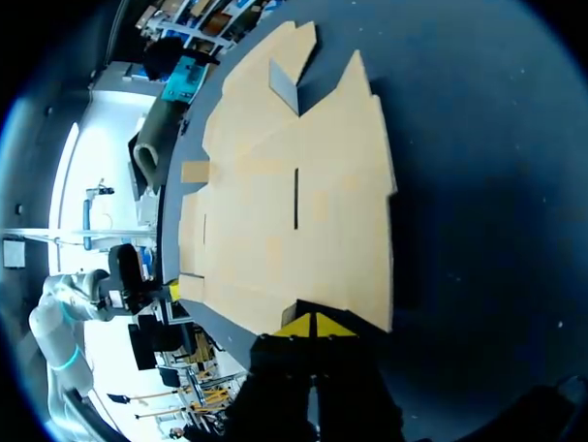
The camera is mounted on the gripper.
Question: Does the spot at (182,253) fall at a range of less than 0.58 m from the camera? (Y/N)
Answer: Y

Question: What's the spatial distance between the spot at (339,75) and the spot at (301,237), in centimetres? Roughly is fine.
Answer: 13 cm

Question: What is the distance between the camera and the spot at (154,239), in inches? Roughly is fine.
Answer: 47 in

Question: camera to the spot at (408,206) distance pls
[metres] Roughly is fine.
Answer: 0.09 m

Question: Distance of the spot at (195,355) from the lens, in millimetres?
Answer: 2147 mm

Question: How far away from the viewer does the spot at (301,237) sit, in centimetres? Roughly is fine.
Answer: 13 cm

